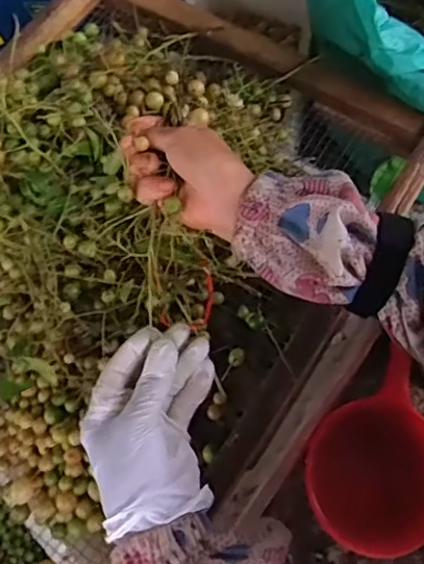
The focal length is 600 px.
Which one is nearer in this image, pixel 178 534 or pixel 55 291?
pixel 178 534

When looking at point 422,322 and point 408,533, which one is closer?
point 422,322

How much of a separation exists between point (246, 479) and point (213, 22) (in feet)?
1.513

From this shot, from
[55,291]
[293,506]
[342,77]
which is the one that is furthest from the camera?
[293,506]

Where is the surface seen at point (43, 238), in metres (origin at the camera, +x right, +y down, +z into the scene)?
(-0.141, -0.039, 0.527)

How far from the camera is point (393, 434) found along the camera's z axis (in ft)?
2.266

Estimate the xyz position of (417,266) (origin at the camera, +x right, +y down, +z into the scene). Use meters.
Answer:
(0.133, -0.010, 0.379)

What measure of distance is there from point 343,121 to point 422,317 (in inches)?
11.61

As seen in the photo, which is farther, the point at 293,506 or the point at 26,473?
the point at 293,506

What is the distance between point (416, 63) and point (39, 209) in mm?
356

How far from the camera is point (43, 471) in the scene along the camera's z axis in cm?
53.5

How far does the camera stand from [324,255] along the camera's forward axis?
36.7cm

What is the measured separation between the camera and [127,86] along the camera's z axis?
21.54 inches

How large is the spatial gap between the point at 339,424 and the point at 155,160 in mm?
411

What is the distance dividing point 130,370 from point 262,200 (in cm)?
14.8

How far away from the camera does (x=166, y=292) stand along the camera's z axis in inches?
21.25

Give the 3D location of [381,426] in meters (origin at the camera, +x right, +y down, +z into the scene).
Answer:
(0.196, 0.164, 0.694)

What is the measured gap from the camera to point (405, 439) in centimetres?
68.9

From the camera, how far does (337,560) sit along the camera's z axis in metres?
0.762

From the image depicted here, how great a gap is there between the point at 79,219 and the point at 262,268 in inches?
7.84

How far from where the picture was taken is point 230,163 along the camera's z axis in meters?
0.417

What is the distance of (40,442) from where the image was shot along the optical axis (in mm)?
544

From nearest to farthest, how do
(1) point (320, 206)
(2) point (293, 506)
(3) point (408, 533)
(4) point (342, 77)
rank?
(1) point (320, 206), (4) point (342, 77), (3) point (408, 533), (2) point (293, 506)
